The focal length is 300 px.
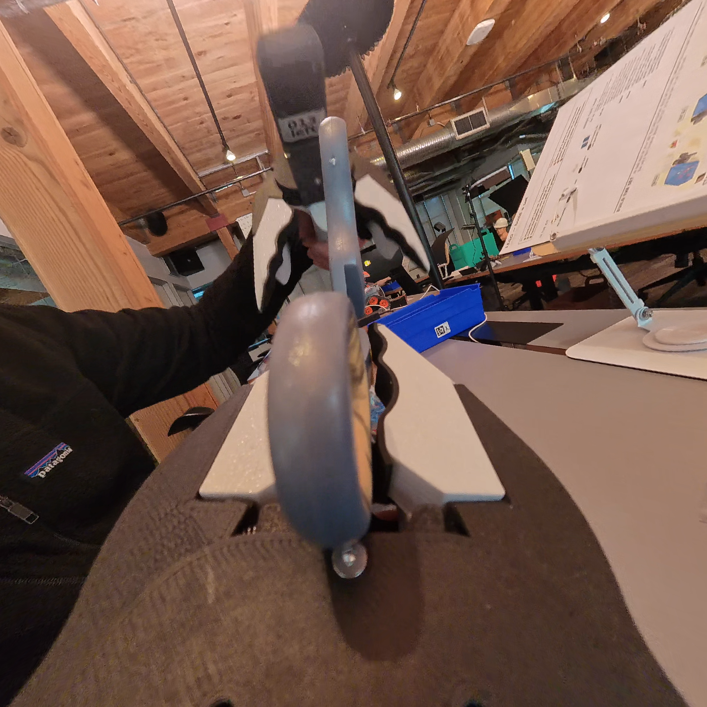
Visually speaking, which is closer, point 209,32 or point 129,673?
point 129,673

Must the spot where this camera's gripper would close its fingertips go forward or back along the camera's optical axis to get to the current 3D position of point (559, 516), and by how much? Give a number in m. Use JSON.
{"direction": "back", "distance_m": 0.093}

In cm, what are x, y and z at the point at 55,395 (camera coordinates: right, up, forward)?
(-30.6, -4.3, 30.4)

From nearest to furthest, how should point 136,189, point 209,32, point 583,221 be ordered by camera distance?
point 583,221
point 209,32
point 136,189

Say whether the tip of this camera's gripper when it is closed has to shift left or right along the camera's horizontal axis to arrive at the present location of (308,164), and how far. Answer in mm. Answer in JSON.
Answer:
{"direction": "left", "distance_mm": 41}

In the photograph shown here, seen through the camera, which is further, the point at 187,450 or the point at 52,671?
the point at 187,450

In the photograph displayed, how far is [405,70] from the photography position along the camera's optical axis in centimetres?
409.3

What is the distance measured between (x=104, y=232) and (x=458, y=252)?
319.2cm

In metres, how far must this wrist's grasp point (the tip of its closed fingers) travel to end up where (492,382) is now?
0.396

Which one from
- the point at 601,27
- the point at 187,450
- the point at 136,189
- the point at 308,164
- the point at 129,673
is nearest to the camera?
the point at 129,673

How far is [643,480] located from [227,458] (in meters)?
0.312

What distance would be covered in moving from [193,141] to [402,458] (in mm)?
4914

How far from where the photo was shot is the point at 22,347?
0.307 metres

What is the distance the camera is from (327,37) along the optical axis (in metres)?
1.127

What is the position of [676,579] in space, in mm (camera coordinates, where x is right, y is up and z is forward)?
(187, -131, 171)

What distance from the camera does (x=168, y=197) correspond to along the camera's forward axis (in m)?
4.507

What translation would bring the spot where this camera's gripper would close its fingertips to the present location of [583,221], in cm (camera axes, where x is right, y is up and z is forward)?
(31.0, 16.4, 24.9)

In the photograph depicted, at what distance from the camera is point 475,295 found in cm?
78.8

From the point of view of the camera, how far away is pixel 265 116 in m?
3.586

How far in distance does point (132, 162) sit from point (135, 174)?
0.240 m

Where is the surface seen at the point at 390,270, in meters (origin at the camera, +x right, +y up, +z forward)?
(0.385, 0.872, 3.117)

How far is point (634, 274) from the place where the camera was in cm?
292.3

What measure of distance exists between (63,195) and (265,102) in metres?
3.532

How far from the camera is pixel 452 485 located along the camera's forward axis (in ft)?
0.214

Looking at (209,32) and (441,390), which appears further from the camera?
(209,32)

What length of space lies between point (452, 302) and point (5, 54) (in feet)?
4.199

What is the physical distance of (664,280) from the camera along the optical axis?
2155 millimetres
